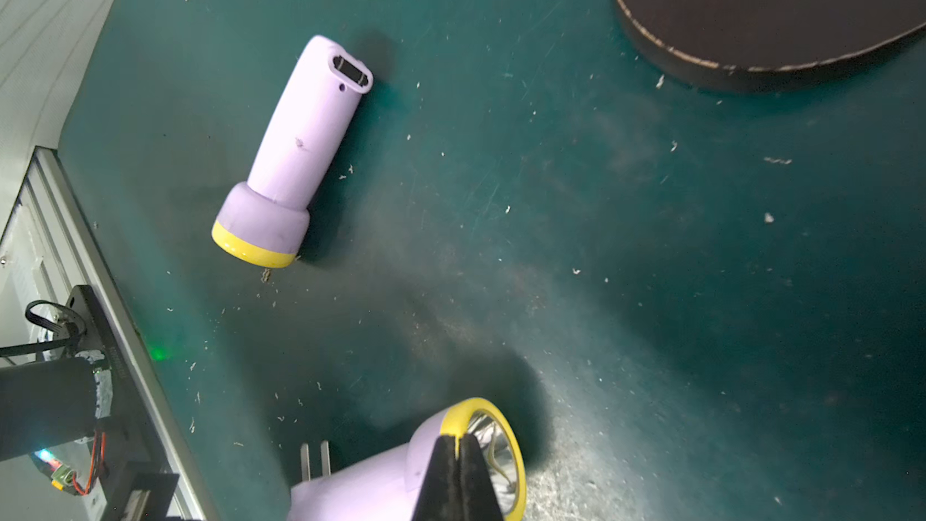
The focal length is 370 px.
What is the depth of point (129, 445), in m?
0.288
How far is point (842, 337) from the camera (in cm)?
12.6
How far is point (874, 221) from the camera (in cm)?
12.5
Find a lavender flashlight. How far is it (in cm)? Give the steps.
Position in the image: (263, 216)
Edges: (244, 260), (347, 53)
Size in the image = sqrt((347 - 244)^2 + (260 - 53)^2) = 231 px
Real size ≈ 11.8 cm
Distance from the camera = focal length * real size / size in the image = 370 * 11.8 / 231 = 18.9 cm
